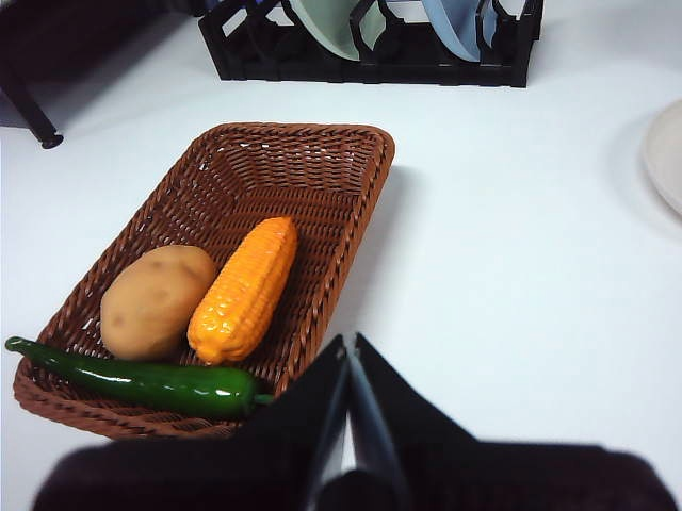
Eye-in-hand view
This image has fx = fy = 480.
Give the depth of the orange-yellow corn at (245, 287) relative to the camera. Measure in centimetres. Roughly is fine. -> about 32 centimetres
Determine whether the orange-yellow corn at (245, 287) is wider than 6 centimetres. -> nope
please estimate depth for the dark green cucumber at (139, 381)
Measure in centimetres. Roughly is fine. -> about 31 centimetres
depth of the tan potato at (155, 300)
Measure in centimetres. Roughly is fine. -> about 32 centimetres
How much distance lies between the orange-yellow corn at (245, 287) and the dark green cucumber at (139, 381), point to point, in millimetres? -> about 88 millimetres
